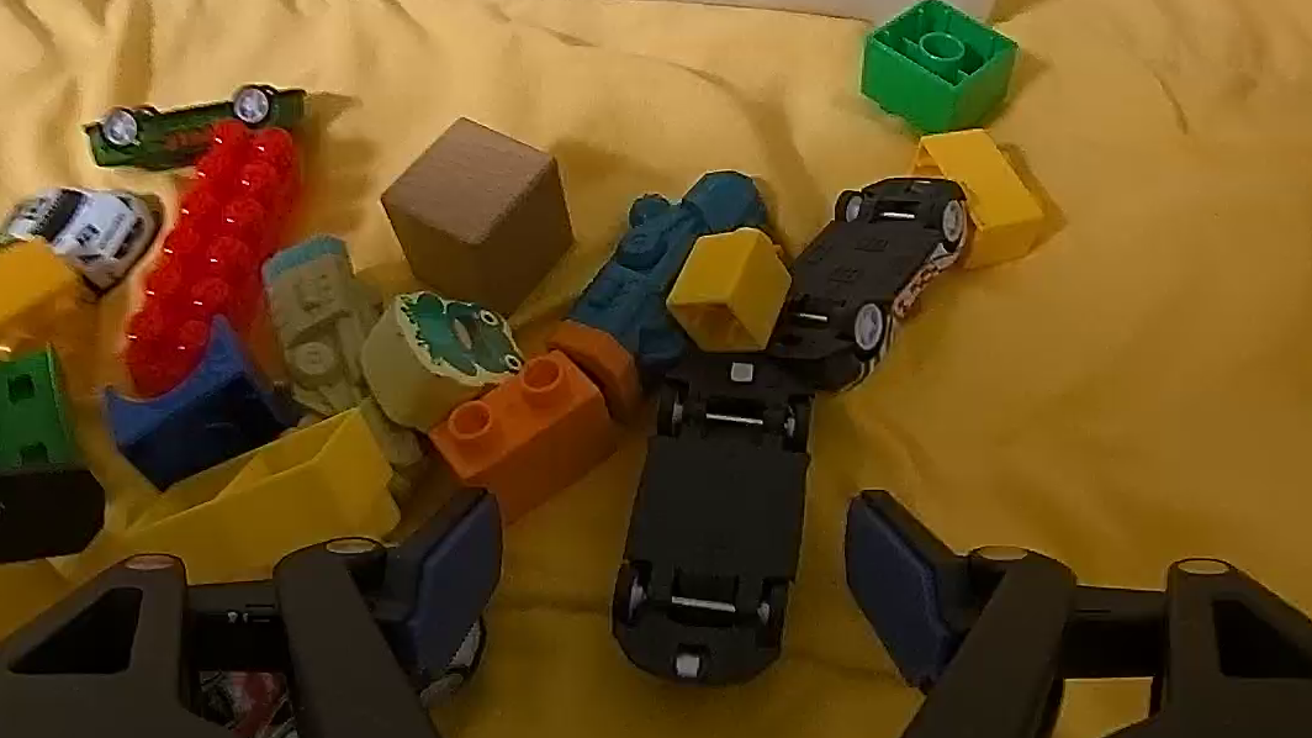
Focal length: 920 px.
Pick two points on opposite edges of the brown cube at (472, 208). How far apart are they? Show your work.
Real size ≈ 4.1 cm
Edges: (418, 157), (546, 278)
Size in pixels = √((546 - 418)² + (278 - 157)²) = 176 px
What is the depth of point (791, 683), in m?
0.153
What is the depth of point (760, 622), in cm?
14.6
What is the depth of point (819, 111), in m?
0.250
